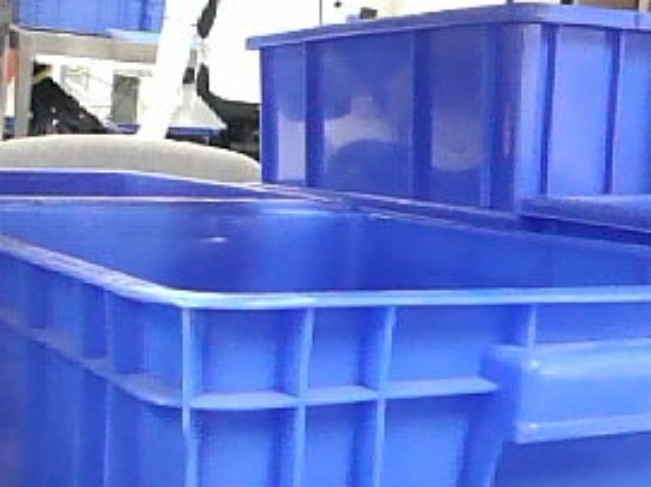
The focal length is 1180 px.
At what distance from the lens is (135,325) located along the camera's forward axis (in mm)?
342

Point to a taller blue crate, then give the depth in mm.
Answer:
(534, 109), 901 mm

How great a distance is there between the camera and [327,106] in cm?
116.3

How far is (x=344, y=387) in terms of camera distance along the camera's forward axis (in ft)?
1.120

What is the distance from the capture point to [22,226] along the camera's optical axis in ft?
2.293

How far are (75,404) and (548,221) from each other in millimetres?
551

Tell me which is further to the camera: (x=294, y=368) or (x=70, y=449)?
(x=70, y=449)

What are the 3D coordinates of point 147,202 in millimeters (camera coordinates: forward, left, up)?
(745, 112, 26)

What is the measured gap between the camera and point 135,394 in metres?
0.333

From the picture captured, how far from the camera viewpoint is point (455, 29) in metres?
0.962

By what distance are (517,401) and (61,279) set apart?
0.156 meters

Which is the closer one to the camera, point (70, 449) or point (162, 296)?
point (162, 296)

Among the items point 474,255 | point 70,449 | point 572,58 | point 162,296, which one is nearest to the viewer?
point 162,296

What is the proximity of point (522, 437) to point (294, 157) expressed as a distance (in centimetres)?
90.1

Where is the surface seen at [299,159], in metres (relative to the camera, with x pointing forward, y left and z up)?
(1.224, 0.027, 0.088)

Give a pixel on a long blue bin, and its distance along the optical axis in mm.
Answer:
[375,435], 342 mm

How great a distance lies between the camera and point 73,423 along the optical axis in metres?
0.385

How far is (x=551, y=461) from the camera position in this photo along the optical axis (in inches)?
15.28

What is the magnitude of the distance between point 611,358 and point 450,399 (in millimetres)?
54
